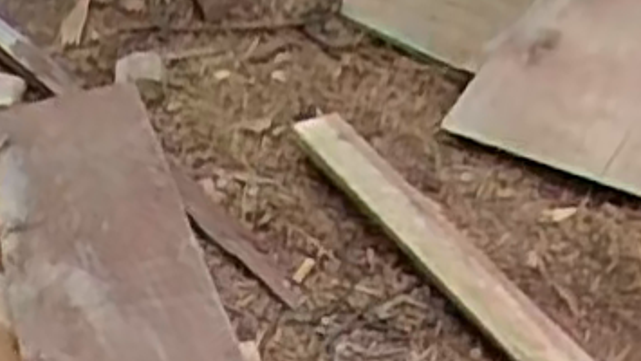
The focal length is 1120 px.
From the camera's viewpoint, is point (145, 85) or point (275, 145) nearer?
point (275, 145)

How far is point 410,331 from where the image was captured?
1.065 meters

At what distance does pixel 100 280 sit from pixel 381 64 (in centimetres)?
67.5

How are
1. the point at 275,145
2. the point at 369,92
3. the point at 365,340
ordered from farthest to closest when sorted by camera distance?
the point at 369,92, the point at 275,145, the point at 365,340

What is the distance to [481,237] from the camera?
3.929 ft

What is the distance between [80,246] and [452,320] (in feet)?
1.256

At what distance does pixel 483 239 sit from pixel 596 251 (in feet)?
0.385

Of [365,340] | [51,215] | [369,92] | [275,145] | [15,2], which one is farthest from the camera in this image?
[15,2]

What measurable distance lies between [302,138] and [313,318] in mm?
322

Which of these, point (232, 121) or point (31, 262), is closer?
point (31, 262)

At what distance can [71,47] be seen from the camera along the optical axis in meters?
1.742

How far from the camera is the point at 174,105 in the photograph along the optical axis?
156.1 centimetres

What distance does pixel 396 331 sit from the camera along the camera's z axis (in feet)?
3.502

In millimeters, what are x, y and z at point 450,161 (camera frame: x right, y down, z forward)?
(155, -22, 1344)

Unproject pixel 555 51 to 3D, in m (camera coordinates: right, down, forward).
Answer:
(0.279, -0.153, 1.351)

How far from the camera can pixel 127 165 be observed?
4.231 feet

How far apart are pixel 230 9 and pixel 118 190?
724mm

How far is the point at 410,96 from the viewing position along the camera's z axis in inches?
59.30

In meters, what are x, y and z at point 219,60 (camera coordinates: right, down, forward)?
(-0.155, -0.184, 1.720)

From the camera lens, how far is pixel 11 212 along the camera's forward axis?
3.926 feet

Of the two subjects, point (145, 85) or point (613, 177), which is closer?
point (613, 177)

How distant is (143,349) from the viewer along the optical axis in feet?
3.276

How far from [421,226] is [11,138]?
54.8cm
